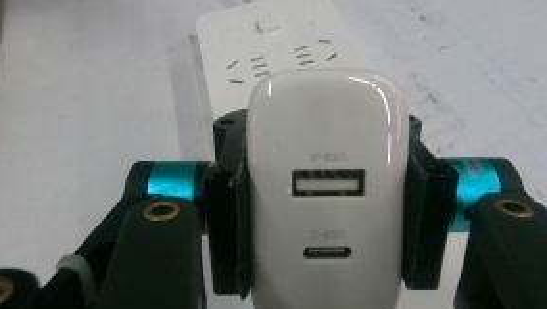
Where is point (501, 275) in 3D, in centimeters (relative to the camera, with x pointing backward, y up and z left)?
(-6.3, -1.9, -3.5)

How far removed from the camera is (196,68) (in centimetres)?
28.6

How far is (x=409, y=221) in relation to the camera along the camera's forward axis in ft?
0.299

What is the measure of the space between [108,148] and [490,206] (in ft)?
0.728

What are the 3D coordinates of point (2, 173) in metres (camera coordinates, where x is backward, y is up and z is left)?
(-0.247, -0.011, 0.160)

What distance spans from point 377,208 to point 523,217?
0.028 m

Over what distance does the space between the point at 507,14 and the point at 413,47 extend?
0.240ft

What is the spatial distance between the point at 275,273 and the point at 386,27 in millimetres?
238

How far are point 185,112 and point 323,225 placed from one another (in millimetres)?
186

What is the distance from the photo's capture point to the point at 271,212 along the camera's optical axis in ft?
0.303

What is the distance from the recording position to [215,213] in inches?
3.36

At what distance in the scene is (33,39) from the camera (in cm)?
33.1

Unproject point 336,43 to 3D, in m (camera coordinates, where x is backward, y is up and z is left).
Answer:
(-0.238, 0.063, -0.036)

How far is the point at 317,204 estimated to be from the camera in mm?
90

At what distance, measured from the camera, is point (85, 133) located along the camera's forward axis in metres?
0.260

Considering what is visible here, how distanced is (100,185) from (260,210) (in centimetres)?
16.8

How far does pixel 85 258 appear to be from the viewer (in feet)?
0.237

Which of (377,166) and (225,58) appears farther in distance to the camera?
(225,58)

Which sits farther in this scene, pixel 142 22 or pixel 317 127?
pixel 142 22

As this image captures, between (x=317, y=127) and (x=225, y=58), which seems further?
(x=225, y=58)

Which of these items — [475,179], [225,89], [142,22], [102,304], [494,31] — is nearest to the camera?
[102,304]

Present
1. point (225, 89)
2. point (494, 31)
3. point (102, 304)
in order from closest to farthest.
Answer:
point (102, 304) → point (225, 89) → point (494, 31)

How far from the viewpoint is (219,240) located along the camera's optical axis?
8.7 centimetres
